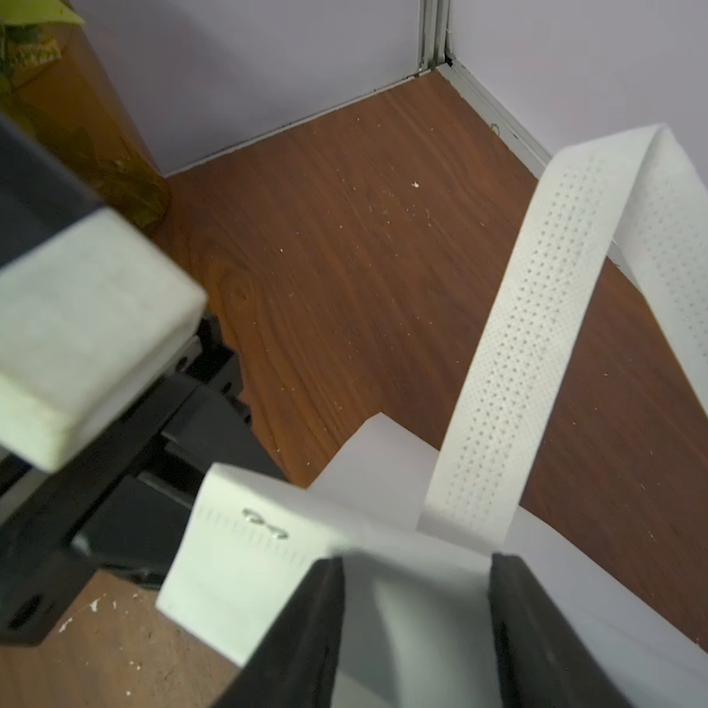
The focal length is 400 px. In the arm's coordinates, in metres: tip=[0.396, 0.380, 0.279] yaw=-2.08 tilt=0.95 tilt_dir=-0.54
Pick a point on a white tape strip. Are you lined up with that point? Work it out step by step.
White tape strip: pixel (619, 190)
Going straight down, the gripper lands at: (413, 585)
Offset right in the picture ≈ 0.052 m
Offset up in the picture ≈ 0.085 m
Picture right, in the arm's axes = (cos(yaw), sin(yaw)) = (cos(-2.08), sin(-2.08)) = (-0.487, -0.873)
Picture up, in the arm's axes = (-sin(yaw), cos(yaw)) = (0.873, -0.487)
Move = offset right × picture right + offset up × picture up = 0.052 × (-0.487, -0.873) + 0.085 × (0.873, -0.487) = (0.049, -0.087) m
Goal = tip + move = (0.396, 0.380) + (0.049, -0.087) = (0.445, 0.293) m
Distance to move = √(0.049² + (-0.087)²) = 0.100 m
Lined up (within 0.02 m)? 0.100 ≥ 0.02, so no
